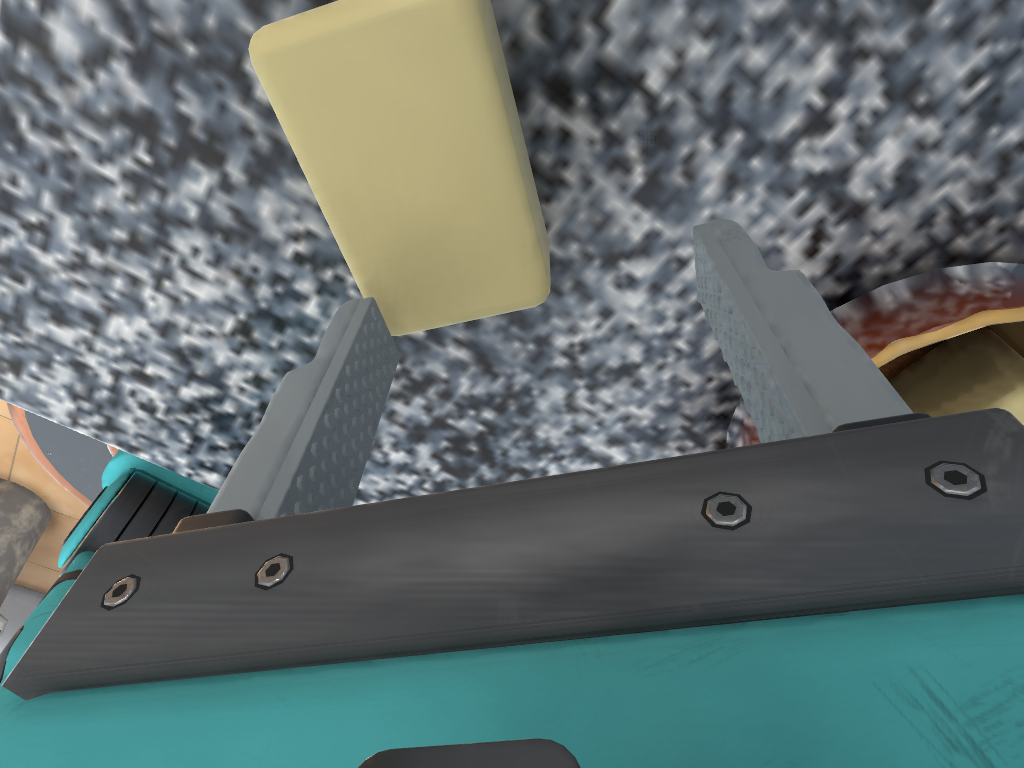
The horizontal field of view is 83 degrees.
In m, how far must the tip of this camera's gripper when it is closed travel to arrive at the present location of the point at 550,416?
0.102

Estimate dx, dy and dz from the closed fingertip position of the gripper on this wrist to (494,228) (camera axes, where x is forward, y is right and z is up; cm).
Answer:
(0.3, -1.0, 1.8)

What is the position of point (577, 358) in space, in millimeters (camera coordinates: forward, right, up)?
(227, 26, 10)

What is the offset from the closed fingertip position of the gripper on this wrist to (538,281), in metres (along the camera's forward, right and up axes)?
(0.013, 0.002, 0.006)

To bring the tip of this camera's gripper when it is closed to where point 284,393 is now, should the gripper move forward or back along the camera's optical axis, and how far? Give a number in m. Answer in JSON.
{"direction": "back", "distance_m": 0.028}

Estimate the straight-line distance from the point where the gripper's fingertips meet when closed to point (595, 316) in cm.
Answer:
6.9

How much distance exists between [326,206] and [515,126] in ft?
0.177

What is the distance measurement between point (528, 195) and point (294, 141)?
2.34 inches

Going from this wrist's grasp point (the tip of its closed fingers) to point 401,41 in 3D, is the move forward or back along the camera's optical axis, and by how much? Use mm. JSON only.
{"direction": "back", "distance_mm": 23}

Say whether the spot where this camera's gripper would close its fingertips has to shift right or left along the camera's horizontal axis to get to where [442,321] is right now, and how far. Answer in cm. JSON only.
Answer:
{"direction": "left", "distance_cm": 2.6}

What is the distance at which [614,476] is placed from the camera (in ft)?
0.214

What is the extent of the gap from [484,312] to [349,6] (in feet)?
0.262

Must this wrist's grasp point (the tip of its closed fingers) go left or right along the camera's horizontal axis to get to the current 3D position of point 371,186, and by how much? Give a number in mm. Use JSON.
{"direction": "left", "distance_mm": 41}

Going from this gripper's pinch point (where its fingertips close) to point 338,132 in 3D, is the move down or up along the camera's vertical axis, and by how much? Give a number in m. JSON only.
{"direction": "up", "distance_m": 0.038}

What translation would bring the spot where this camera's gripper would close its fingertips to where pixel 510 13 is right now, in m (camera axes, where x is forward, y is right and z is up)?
(0.007, -0.006, 0.078)

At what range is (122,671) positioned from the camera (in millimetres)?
61

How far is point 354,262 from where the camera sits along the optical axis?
162 mm

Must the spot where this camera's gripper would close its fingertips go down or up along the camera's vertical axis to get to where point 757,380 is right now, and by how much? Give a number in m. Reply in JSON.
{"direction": "down", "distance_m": 0.022}

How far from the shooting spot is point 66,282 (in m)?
0.214

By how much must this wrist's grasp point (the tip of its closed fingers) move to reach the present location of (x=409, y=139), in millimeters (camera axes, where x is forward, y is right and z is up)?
(-10, -30, 36)
